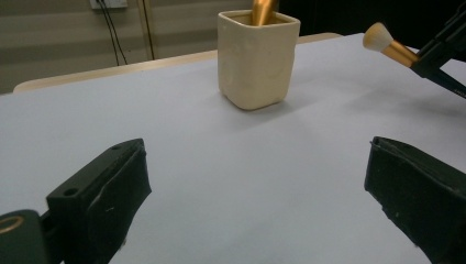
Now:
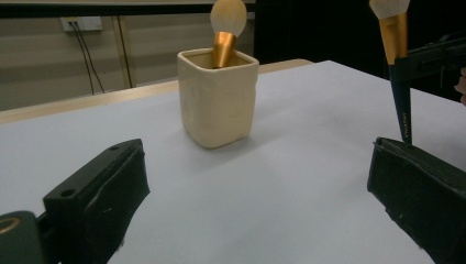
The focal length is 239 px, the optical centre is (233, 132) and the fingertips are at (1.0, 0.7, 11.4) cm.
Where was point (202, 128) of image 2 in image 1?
[242, 88]
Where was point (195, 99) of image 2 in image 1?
[235, 59]
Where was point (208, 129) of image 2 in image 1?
[247, 89]
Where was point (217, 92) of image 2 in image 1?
[259, 51]
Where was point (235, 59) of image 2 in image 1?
[274, 21]
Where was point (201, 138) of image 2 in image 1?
[239, 99]
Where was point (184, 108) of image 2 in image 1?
[222, 70]
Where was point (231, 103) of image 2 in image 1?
[271, 63]
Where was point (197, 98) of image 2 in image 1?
[238, 57]
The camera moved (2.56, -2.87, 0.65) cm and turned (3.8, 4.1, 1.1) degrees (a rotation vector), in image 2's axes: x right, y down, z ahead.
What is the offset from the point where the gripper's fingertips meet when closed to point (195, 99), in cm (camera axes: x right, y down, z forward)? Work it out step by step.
Match in image 1: (235, 59)
Lens distortion: small
Without the rotation = (235, 59) rotated by (-3.8, -4.1, -1.1) degrees = (217, 76)
Shift in y = 76 - 99 = -23 px
Pixels from centre = 76 - 132 = -56 px
Depth = (focal length * move down - pixels from centre * move ahead) / shift = (239 * (-2.87) - (-56) * 0.65) / (-23) = (-685.93 - (-36.4)) / (-23) = -649.53 / (-23) = 28.2 cm
Right of the camera = (x - centre x) * depth / focal length = (195 - 233) * 28.2 / 239 = -4.5 cm
Down from the camera = (y - centre y) * depth / focal length = (99 - 132) * 28.2 / 239 = -3.9 cm
Offset = (right, down, depth) - fingertips = (-4.5, -3.9, 28.2) - (1.0, 0.7, 11.4) = (-5.5, -4.6, 16.8) cm
Between the fingers? no
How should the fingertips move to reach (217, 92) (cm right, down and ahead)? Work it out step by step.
Match in image 1: (259, 51)
Lens distortion: small
Without the rotation = (259, 51) rotated by (-3.8, -4.1, -1.1) degrees = (240, 68)
Shift in y = 68 - 92 = -24 px
Pixels from centre = 68 - 132 = -64 px
Depth = (focal length * move down - pixels from centre * move ahead) / shift = (239 * (-2.87) - (-64) * 0.65) / (-24) = (-685.93 - (-41.6)) / (-24) = -644.33 / (-24) = 26.8 cm
Right of the camera = (x - centre x) * depth / focal length = (217 - 233) * 26.8 / 239 = -1.8 cm
Down from the camera = (y - centre y) * depth / focal length = (92 - 132) * 26.8 / 239 = -4.5 cm
Offset = (right, down, depth) - fingertips = (-1.8, -4.5, 26.8) - (1.0, 0.7, 11.4) = (-2.8, -5.2, 15.4) cm
Between the fingers? no
